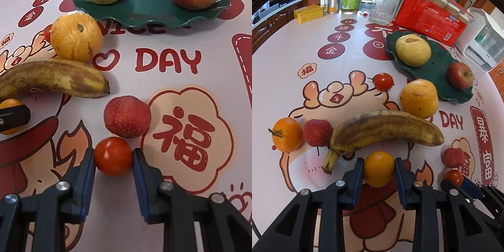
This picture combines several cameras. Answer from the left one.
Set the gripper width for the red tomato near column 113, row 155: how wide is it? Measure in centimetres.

roughly 2.6 cm

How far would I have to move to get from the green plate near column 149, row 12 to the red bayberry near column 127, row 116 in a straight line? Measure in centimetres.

Roughly 15.6 cm.

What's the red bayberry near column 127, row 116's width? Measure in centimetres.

Something like 3.4 cm.

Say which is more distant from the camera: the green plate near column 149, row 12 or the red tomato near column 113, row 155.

I'd go with the green plate.

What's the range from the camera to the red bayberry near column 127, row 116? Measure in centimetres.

Close to 11.5 cm.

